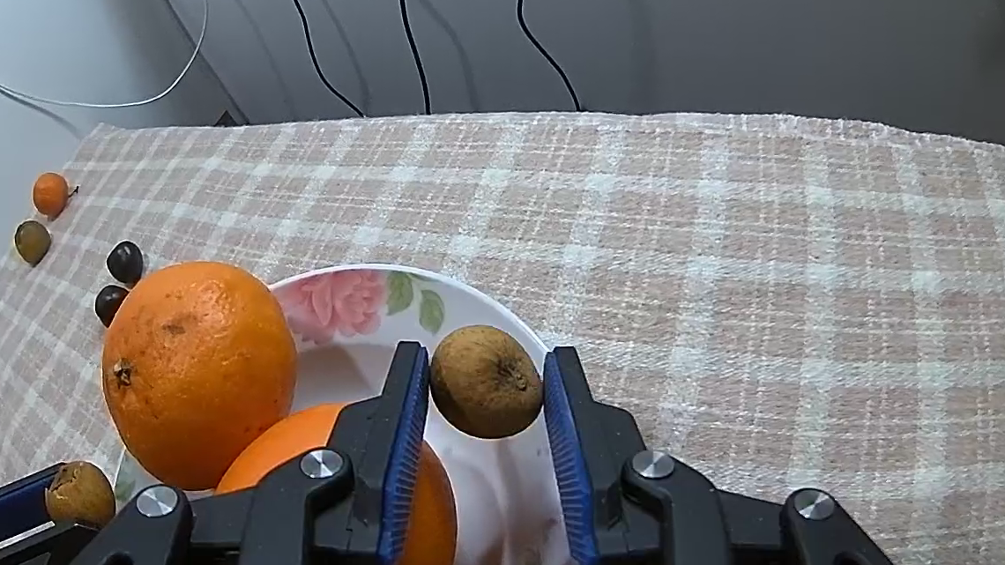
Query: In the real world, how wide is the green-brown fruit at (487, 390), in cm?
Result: Probably around 2.4 cm.
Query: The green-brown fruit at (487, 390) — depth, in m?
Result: Somewhere near 0.115 m.
